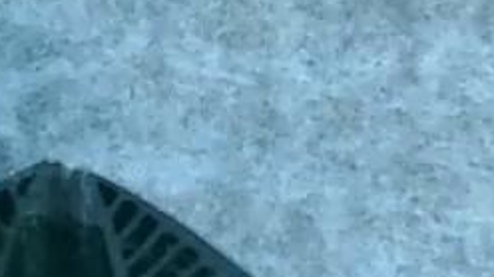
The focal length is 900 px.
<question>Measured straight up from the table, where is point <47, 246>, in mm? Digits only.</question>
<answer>22</answer>
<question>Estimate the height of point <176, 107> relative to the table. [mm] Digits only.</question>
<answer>0</answer>
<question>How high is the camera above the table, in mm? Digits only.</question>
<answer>138</answer>
